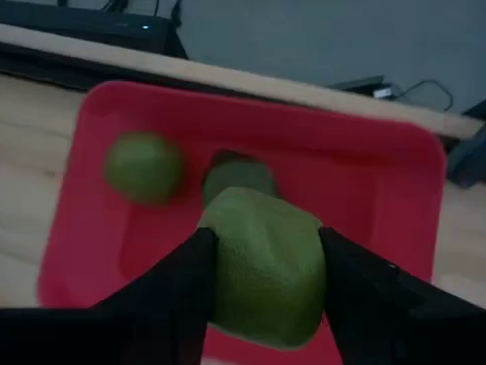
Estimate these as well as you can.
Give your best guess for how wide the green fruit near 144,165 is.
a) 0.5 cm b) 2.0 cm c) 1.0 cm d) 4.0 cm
d) 4.0 cm
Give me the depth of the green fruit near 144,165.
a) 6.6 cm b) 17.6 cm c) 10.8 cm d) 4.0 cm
b) 17.6 cm
